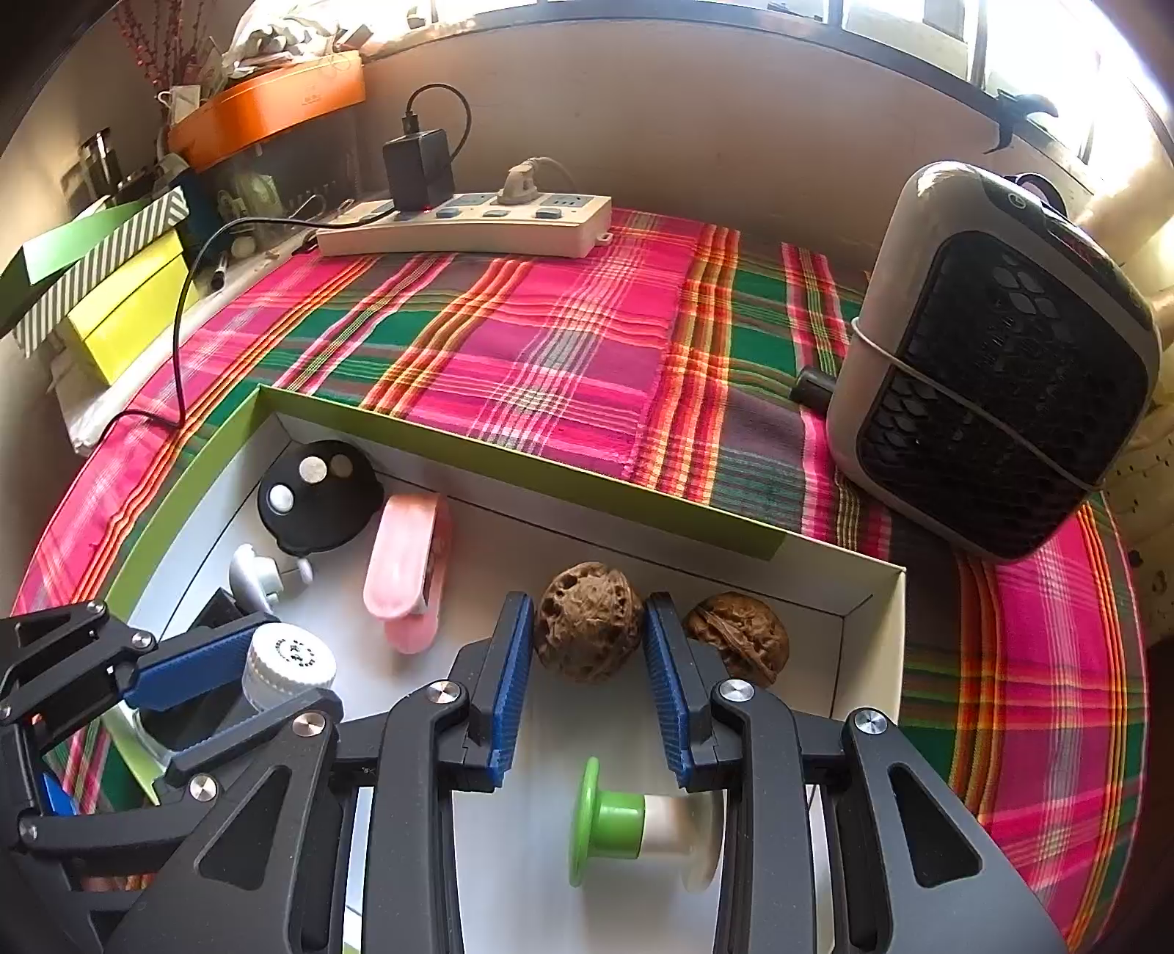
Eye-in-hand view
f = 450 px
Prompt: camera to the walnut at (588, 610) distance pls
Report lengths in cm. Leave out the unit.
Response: 10

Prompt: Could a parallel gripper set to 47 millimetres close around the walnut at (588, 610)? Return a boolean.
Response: True

